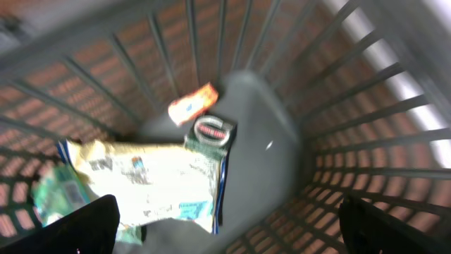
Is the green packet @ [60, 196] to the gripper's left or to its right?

Left.

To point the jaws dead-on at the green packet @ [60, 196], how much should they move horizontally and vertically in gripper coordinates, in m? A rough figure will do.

0.18 meters to the left; 0.11 meters down.

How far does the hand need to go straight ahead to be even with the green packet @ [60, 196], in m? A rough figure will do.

0.12 meters.

